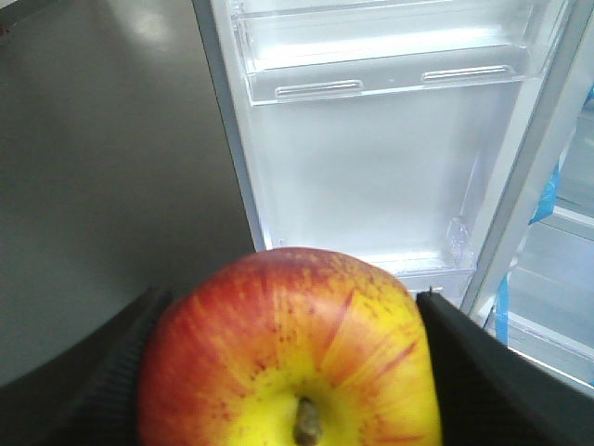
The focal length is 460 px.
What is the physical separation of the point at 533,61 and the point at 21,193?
2007mm

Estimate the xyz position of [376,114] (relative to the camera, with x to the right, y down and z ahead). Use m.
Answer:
(0.097, -0.113, 0.555)

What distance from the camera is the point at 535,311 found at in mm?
1283

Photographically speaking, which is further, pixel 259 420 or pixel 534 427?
pixel 259 420

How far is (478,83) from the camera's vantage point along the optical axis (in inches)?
17.00

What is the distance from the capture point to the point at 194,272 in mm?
1660

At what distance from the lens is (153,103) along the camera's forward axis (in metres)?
2.432

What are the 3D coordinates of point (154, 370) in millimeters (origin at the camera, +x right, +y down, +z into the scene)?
(-31, 35, 100)

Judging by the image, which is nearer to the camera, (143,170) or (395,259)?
(395,259)

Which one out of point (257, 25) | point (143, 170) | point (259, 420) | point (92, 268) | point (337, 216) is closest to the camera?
point (259, 420)

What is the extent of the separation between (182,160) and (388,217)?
1565 millimetres

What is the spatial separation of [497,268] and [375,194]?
319mm

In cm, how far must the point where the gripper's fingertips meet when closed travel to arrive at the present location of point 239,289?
3.2

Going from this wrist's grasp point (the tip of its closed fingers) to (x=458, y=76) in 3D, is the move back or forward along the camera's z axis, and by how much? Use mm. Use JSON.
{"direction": "forward", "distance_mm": 309}

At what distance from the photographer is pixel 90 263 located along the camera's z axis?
1.733 m

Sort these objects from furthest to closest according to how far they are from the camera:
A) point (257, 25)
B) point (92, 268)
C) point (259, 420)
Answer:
point (92, 268) > point (257, 25) > point (259, 420)

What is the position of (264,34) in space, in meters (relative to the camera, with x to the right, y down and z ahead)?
(-0.031, -0.176, 0.467)

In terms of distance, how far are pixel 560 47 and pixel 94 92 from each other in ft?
8.181

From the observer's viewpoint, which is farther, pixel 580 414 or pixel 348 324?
pixel 348 324

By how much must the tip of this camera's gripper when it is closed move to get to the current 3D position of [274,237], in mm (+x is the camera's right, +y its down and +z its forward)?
(-31, 12, 545)

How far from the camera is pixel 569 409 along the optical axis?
7.0cm

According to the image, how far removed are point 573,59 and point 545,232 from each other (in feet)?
2.981

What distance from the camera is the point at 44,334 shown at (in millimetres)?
1497

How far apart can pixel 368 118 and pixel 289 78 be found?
14.6 centimetres

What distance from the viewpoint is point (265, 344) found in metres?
0.088

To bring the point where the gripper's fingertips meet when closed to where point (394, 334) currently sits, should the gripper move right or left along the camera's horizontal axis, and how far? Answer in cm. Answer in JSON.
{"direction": "right", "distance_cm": 2.0}

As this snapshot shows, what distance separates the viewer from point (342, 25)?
0.469m
